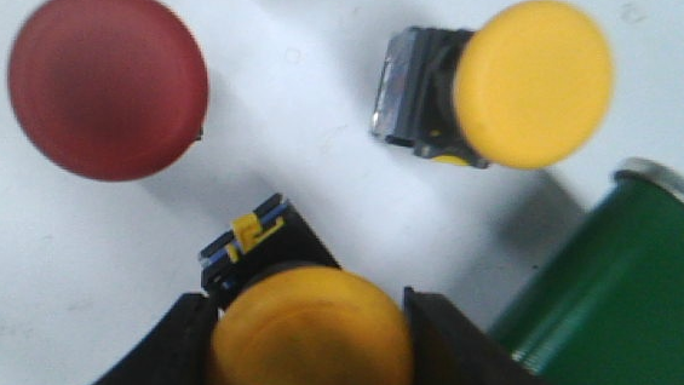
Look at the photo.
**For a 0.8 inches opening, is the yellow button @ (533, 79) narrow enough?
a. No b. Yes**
a

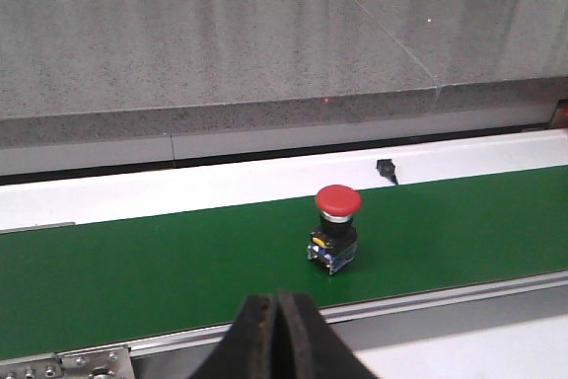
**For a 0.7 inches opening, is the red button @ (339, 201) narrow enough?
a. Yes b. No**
b

